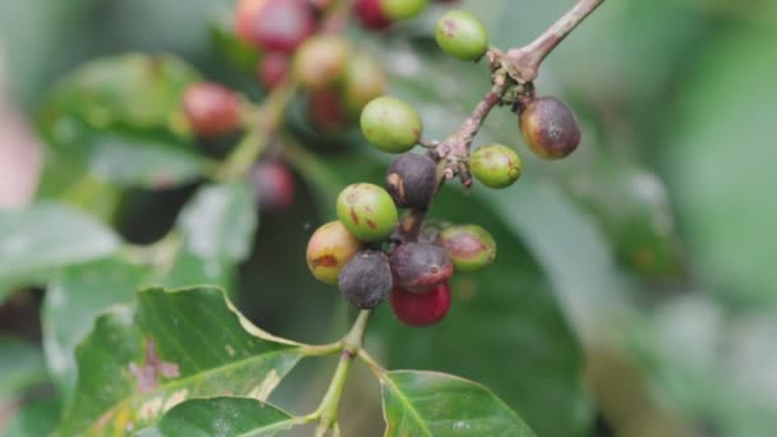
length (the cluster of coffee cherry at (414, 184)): 6.0 cm
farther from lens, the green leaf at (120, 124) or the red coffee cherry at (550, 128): the green leaf
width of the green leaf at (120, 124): 4.3 cm
